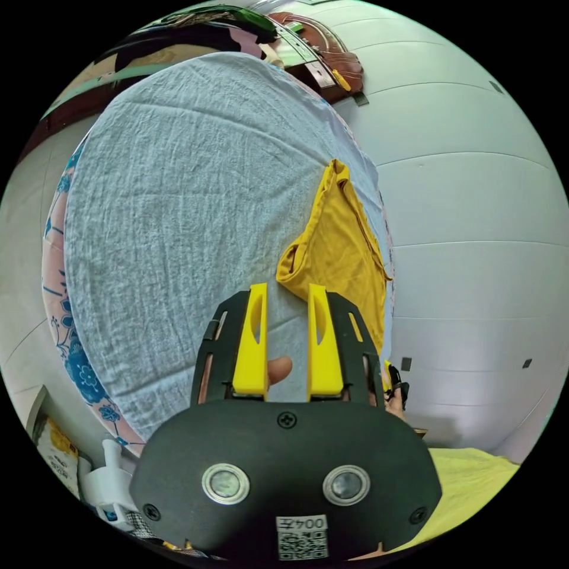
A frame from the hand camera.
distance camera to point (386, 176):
873 mm
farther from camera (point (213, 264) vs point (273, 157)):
Point (273, 157)
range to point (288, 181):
236 mm
